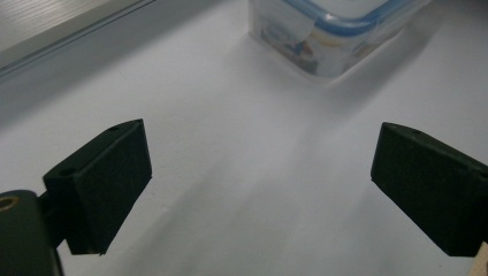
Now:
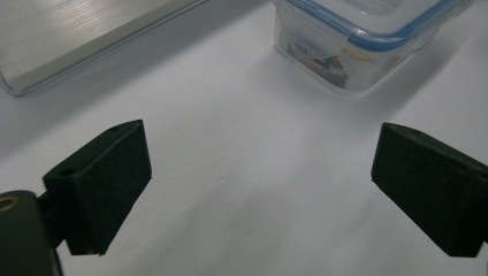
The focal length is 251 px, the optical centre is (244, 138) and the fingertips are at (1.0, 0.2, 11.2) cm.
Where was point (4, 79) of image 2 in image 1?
out of view
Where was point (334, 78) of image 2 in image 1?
[305, 65]
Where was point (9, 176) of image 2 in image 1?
out of view
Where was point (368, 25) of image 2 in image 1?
[337, 10]
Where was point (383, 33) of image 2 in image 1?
[350, 17]
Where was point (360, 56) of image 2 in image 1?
[329, 42]
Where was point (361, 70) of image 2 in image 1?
[331, 56]
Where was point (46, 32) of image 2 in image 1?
out of view
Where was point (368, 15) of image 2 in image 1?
[337, 1]
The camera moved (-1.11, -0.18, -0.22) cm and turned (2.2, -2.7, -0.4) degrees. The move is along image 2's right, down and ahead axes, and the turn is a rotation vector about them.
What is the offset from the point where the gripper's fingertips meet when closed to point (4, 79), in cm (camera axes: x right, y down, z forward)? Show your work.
Same point in image 1: out of view, so can't triangulate
Depth by eye: about 16.8 cm
Right of the camera = (x - centre x) * depth / focal length = (4 - 244) * 16.8 / 251 = -16.1 cm
Down from the camera = (y - centre y) * depth / focal length = (79 - 138) * 16.8 / 251 = -3.9 cm
Offset = (right, down, depth) - fingertips = (-16.1, -3.9, 16.8) - (1.0, 0.2, 11.2) = (-17.1, -4.1, 5.6) cm
Between the fingers? no
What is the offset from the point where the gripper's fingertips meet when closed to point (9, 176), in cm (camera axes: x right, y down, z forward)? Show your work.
Same point in image 1: out of view, so can't triangulate
Depth by eye: about 14.3 cm
Right of the camera = (x - centre x) * depth / focal length = (9 - 244) * 14.3 / 251 = -13.4 cm
Down from the camera = (y - centre y) * depth / focal length = (176 - 138) * 14.3 / 251 = 2.2 cm
Offset = (right, down, depth) - fingertips = (-13.4, 2.2, 14.3) - (1.0, 0.2, 11.2) = (-14.4, 2.0, 3.1) cm
Between the fingers? no
